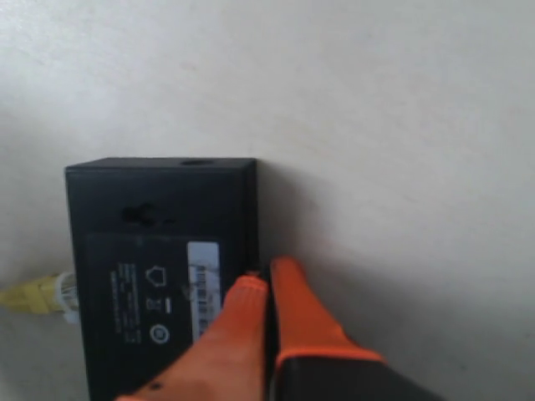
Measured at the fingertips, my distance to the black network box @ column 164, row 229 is 4 cm.
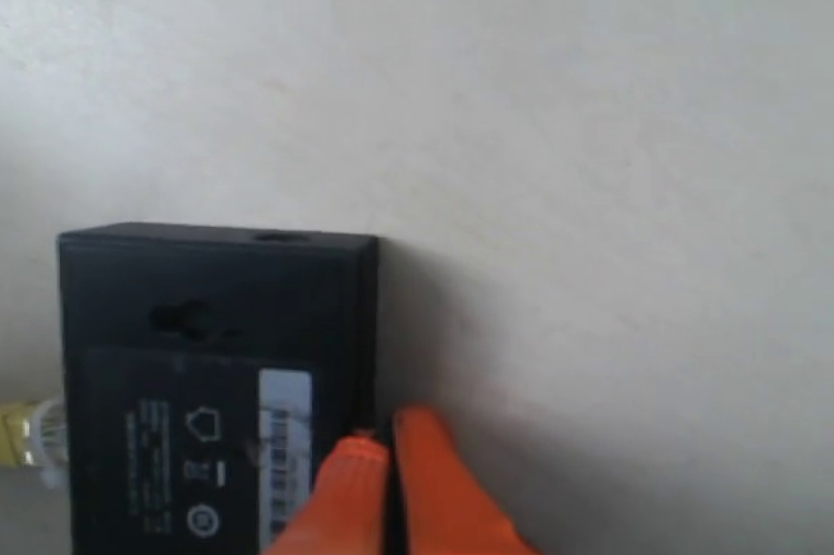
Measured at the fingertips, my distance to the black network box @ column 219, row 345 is 4 cm.
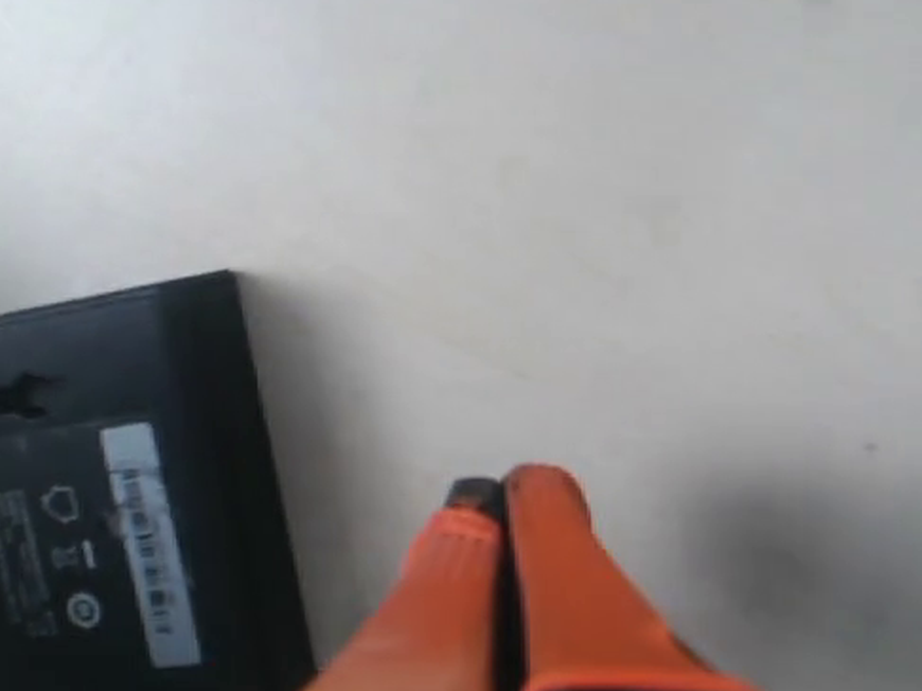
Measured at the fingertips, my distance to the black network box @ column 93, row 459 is 8 cm.
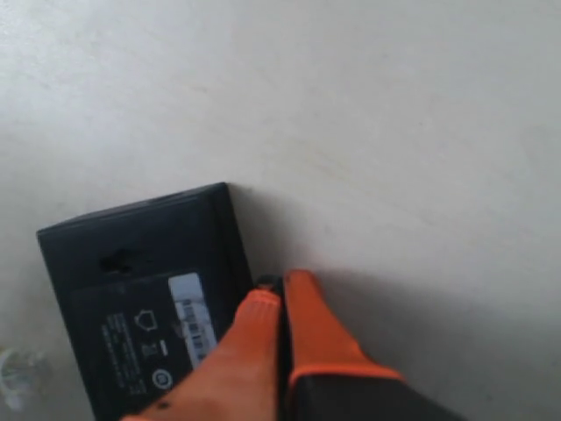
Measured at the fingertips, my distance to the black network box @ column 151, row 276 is 4 cm.
